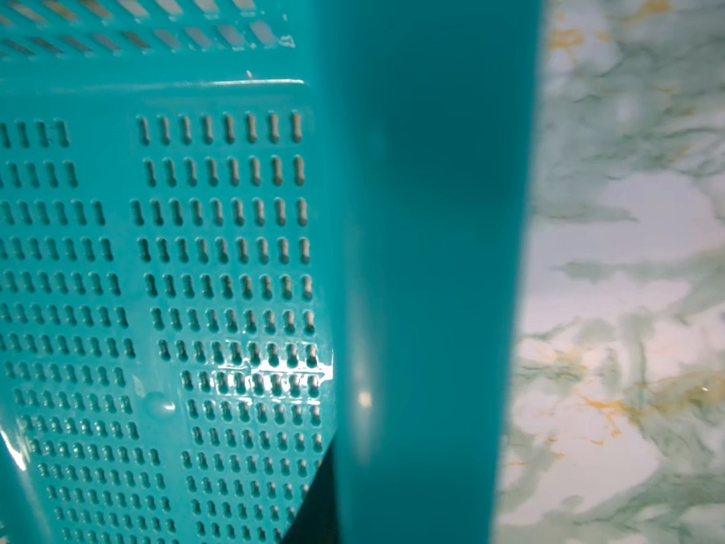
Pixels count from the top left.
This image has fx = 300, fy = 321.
nearer to lens (the spot at pixel x=257, y=475 / the spot at pixel x=311, y=294) ... the spot at pixel x=311, y=294
distance the spot at pixel x=243, y=438 to the spot at pixel x=717, y=182 ... 219 mm
camera range gap the spot at pixel x=243, y=438 over the spot at pixel x=717, y=182 ... 42 mm
camera depth of the spot at pixel x=316, y=416 ... 143 mm
the spot at pixel x=257, y=475–the spot at pixel x=185, y=205 distance ... 125 mm
viewer distance to the spot at pixel x=205, y=383 ... 147 mm
